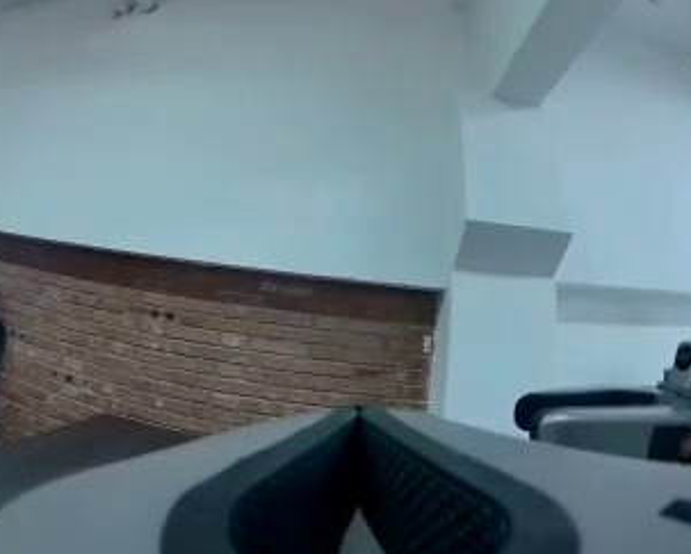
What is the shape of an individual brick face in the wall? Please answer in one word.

Rectangular

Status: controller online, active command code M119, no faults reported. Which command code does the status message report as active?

The status message reports M119 as the active command code.

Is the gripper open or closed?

The gripper appears to be closed, as the tips of its fingers meet.

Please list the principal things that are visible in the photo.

Gripper fingers, brickwork, pale walls, ceiling beam

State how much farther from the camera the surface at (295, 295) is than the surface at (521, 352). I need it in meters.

roughly 0.22 m

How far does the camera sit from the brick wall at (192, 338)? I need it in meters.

roughly 1.32 m

